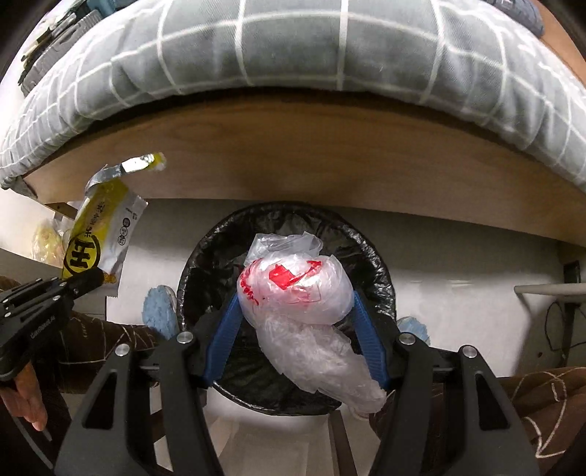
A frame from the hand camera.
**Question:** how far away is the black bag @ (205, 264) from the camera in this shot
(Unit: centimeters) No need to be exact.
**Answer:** approximately 29 centimeters

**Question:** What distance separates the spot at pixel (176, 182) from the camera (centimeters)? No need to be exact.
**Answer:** approximately 26 centimeters

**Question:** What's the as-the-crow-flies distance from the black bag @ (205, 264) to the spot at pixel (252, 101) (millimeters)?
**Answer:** approximately 227 millimeters

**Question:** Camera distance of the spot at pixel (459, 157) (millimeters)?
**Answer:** approximately 152 millimeters

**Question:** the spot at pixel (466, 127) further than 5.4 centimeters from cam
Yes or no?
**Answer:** yes

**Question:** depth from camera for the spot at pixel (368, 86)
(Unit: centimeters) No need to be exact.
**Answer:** approximately 9 centimeters

